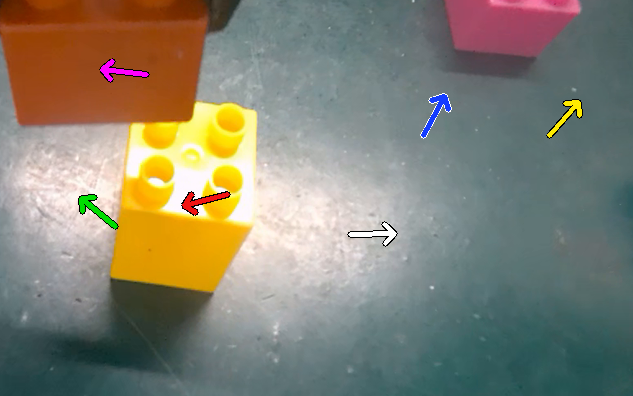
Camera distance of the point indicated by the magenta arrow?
8.6 centimeters
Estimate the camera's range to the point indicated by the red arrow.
13.1 centimeters
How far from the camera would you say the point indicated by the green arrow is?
16.4 centimeters
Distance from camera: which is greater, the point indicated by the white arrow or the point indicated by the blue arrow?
the point indicated by the blue arrow
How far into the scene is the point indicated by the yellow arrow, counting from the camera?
25.6 centimeters
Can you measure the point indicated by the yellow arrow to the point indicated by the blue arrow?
5.2 centimeters
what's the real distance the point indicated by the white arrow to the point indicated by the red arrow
8.8 centimeters
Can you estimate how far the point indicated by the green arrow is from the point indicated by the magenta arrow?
8.9 centimeters
